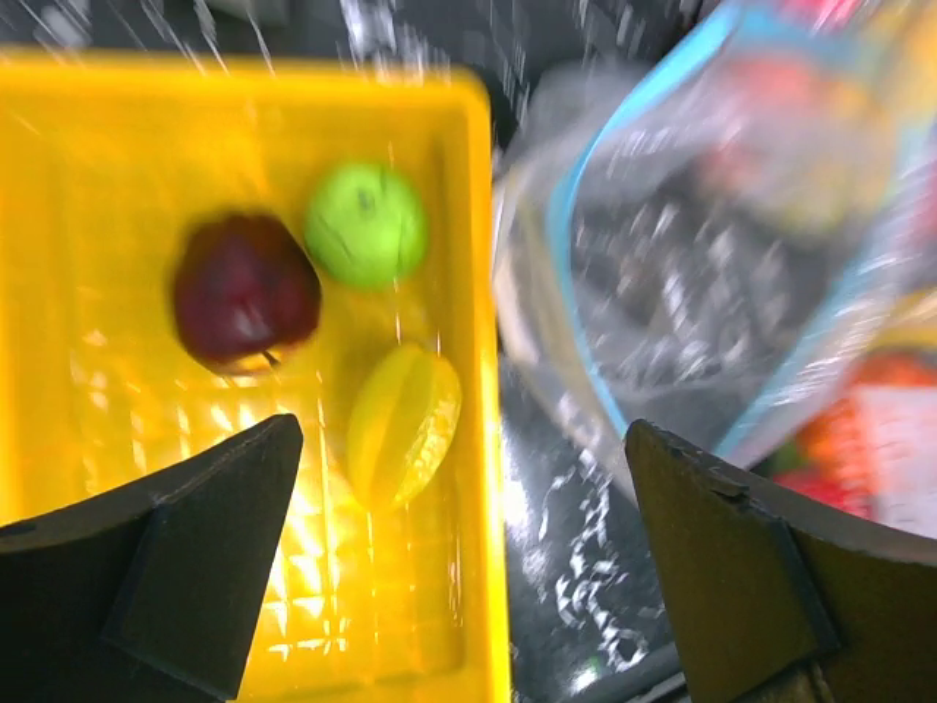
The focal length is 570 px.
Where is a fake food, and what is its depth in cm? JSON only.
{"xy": [366, 223], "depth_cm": 28.9}
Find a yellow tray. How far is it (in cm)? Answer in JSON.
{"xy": [88, 207], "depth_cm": 31.6}
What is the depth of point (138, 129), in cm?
32.0
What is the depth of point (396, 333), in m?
0.359
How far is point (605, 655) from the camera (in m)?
0.403
